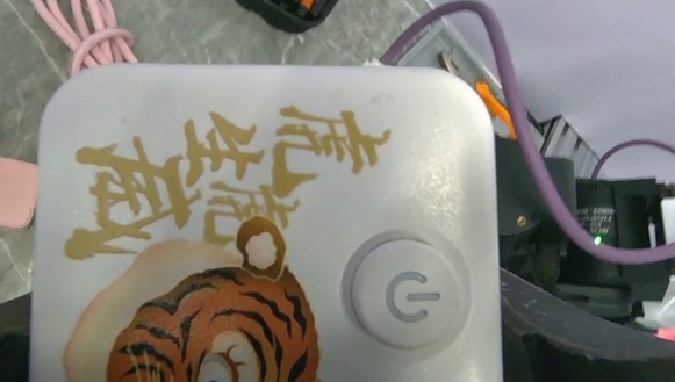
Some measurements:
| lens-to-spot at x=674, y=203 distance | 29.8 centimetres |
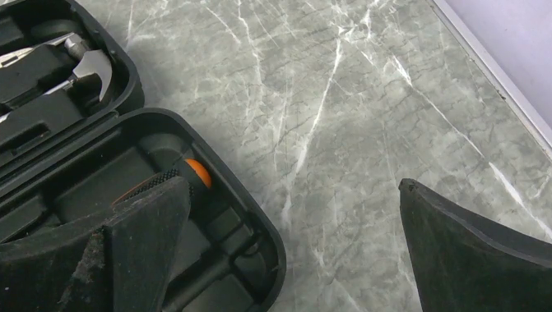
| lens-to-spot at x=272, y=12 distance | 30.7 centimetres |
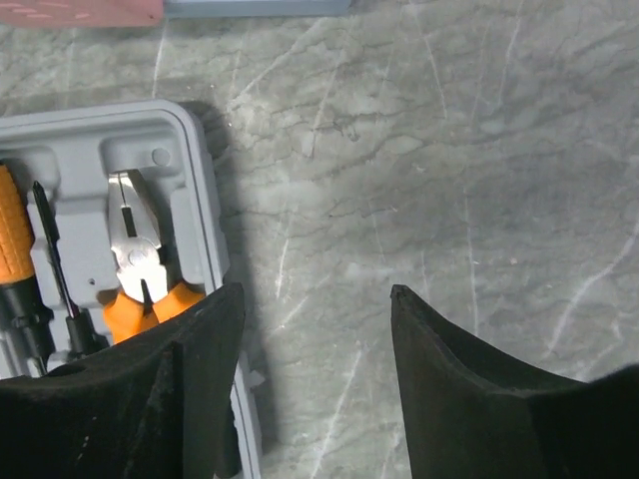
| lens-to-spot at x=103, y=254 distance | 20.1 centimetres |
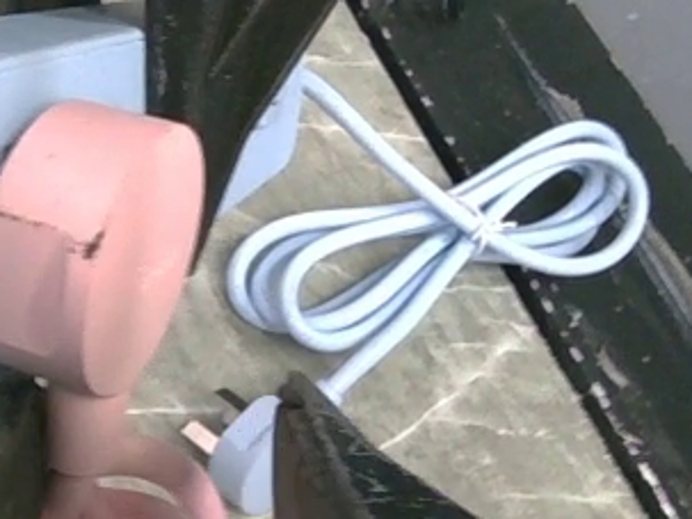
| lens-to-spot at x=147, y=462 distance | 14.4 centimetres |
